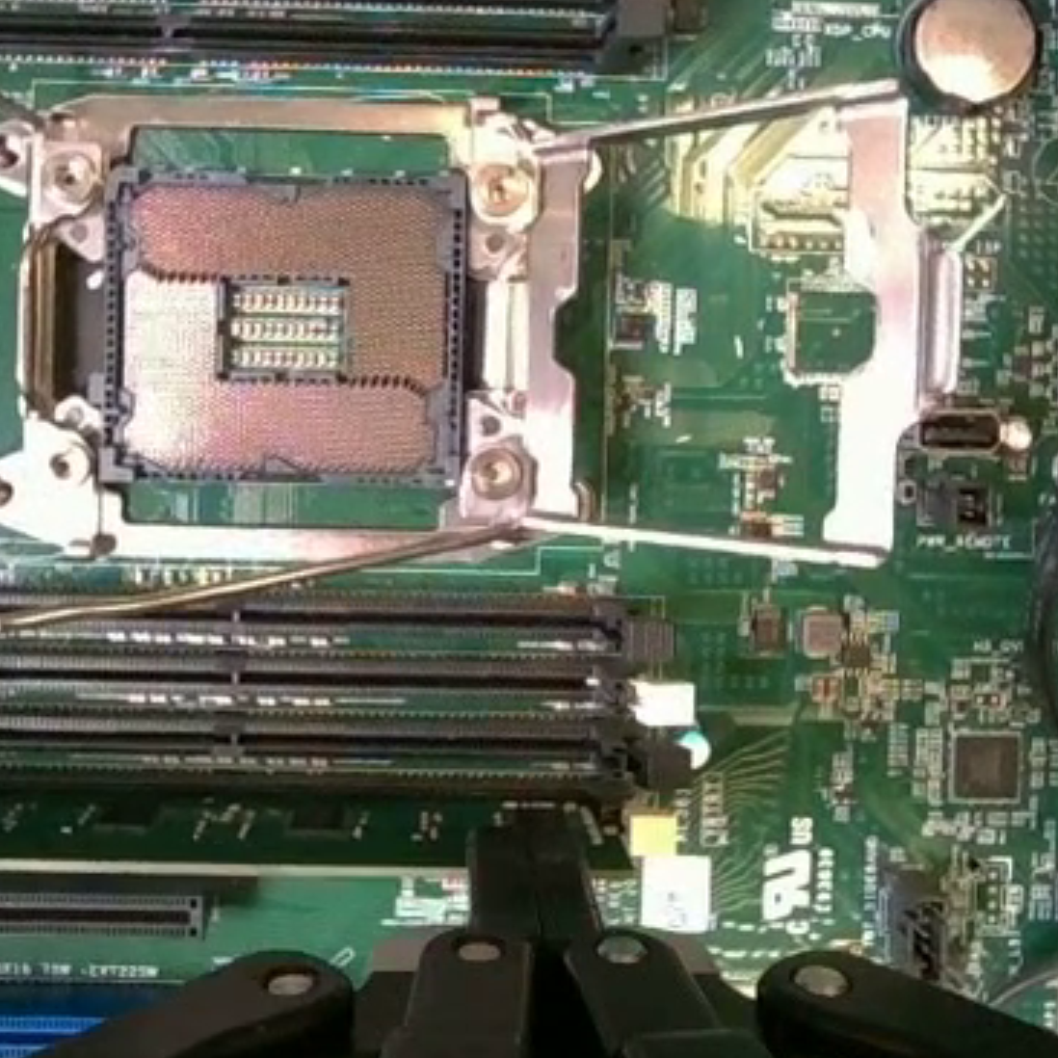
Q1. the depth at the empty processor socket in metres? Just the number.
A1. 0.189

Q2. Tell me how far into the scene the white end clips sits, measured from the camera. In metres, please. Just the number.
A2. 0.174

Q3. More than 0.037 meters wide: is that true of the empty processor socket?
A3. yes

